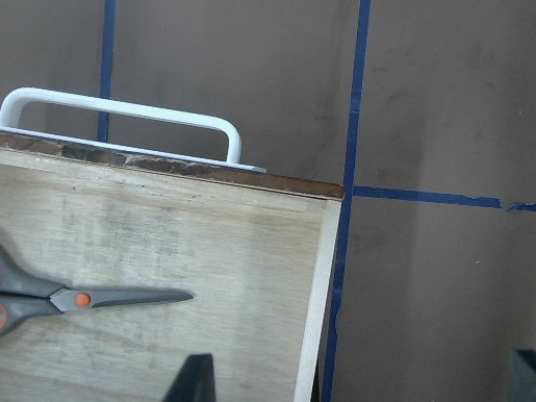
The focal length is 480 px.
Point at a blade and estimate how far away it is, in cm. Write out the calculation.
Pixel: (68, 299)
Endpoints: (51, 301), (180, 290)
Span in the image = √((180 − 51)² + (301 − 290)²) = 129 px
Physical span ≈ 9.0 cm
Distance = focal length × physical span ÷ span in the image = 480 × 9.0 ÷ 129 = 33.5 cm
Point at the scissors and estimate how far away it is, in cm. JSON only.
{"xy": [20, 296], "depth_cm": 34.1}
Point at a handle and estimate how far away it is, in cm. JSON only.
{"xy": [22, 96], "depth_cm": 32.9}
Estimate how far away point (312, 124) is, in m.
0.477
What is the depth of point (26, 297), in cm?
34.1
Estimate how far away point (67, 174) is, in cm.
35.4
